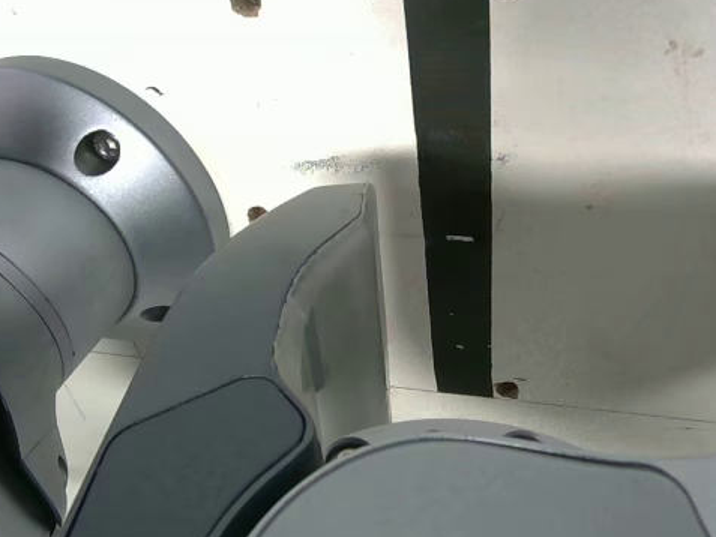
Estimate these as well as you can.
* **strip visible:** Yes.
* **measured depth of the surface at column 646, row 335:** 17.7 cm.
